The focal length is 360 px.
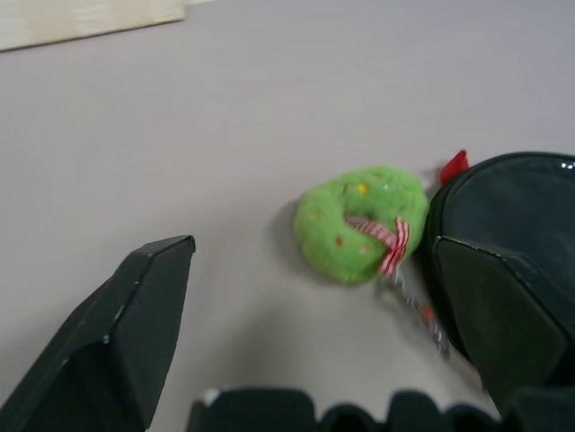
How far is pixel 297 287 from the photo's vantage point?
0.550 feet

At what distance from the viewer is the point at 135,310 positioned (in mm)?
65

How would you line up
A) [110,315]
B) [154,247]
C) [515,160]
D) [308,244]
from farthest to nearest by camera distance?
[515,160] > [308,244] > [154,247] > [110,315]

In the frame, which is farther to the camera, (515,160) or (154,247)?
(515,160)

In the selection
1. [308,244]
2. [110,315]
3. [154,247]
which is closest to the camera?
[110,315]

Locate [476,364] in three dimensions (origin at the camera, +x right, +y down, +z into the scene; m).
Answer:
(0.044, 0.034, 0.081)

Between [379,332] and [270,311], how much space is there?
5.0cm

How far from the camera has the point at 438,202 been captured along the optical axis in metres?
0.20

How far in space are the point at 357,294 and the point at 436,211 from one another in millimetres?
66

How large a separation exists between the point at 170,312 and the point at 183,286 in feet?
0.05

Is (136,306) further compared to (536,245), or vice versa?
(536,245)

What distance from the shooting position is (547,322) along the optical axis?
6.1cm

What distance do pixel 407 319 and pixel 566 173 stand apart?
146 millimetres

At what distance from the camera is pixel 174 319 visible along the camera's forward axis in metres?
0.08

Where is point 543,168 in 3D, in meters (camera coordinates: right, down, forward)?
(0.157, -0.031, 0.215)

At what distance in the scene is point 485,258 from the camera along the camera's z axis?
0.08 m

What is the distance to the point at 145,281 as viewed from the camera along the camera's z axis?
2.74 inches

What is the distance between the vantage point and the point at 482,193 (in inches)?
7.79

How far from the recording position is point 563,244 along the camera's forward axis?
18.2cm

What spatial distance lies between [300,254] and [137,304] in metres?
0.12

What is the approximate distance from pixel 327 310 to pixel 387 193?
6.4 cm

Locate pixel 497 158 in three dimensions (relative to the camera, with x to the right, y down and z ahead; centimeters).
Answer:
(12.9, -3.7, 21.6)

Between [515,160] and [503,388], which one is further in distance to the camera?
[515,160]
